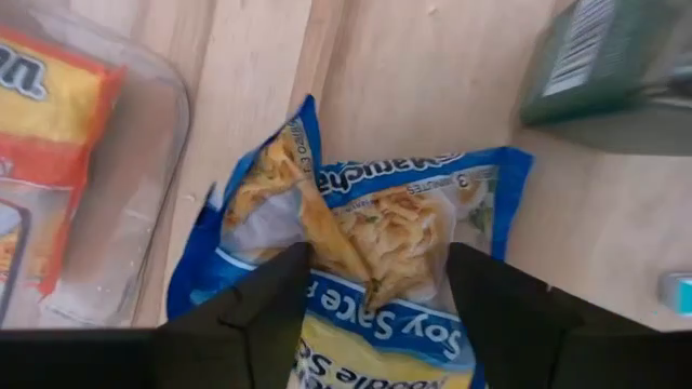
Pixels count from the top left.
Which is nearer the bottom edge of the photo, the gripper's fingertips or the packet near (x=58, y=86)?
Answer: the gripper's fingertips
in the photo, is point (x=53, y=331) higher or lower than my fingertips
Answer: lower
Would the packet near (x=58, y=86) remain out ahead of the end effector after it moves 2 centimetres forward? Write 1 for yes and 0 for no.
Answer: 1
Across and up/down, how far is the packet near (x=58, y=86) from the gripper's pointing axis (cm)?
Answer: left by 11.6 and up by 5.0
